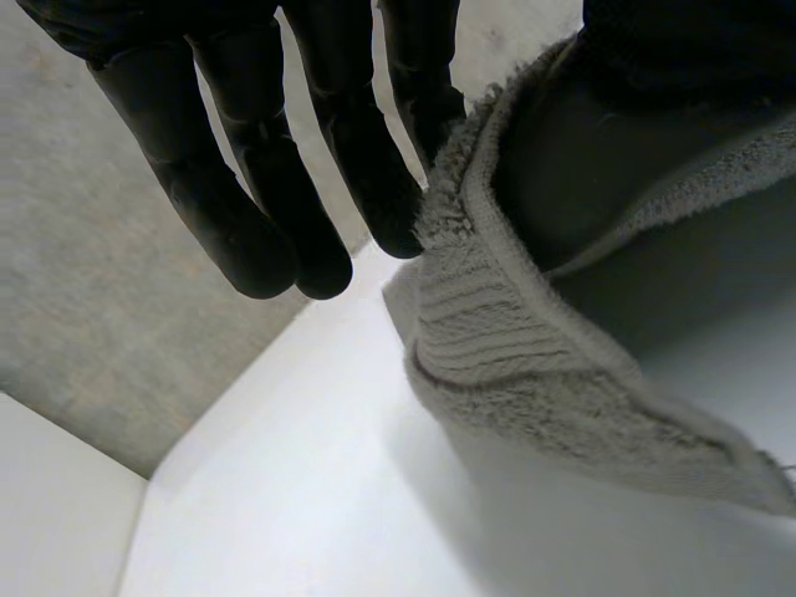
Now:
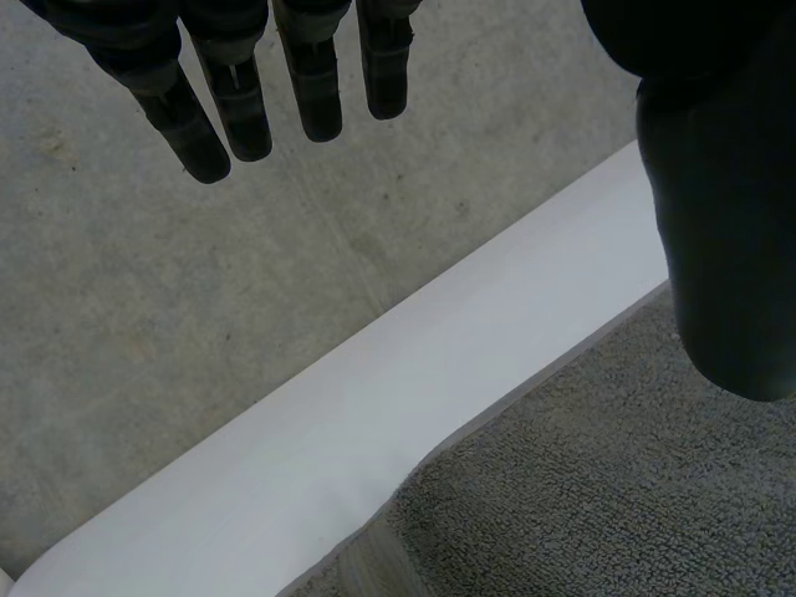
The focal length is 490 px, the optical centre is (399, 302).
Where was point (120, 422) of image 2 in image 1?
[194, 335]
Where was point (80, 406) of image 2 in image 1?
[153, 326]
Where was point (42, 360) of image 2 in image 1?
[106, 289]
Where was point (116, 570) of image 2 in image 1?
[223, 463]
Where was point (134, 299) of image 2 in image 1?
[172, 213]
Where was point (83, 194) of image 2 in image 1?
[88, 112]
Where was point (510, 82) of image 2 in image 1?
out of view
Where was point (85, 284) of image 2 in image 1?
[120, 207]
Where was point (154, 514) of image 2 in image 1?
[246, 411]
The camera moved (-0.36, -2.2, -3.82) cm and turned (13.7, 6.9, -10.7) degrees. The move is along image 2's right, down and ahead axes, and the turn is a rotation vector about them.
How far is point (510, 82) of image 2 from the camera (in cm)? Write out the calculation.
In image 1: out of view, so can't triangulate
Estimated depth ≈ 83.8 cm
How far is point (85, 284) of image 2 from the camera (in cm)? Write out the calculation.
In image 1: (120, 207)
Lens distortion: small
Without the rotation = (120, 207) rotated by (-13.7, -6.9, 10.7) degrees = (60, 264)
Shift in x = 60 - 85 = -25 px
Pixels from centre = 60 - 399 = -339 px
Depth = (focal length * move right - pixels from centre * move ahead) / shift = (490 * (-0.36) - (-339) * (-3.82)) / (-25) = (-176.4 - 1294.98) / (-25) = -1471.38 / (-25) = 58.9 cm
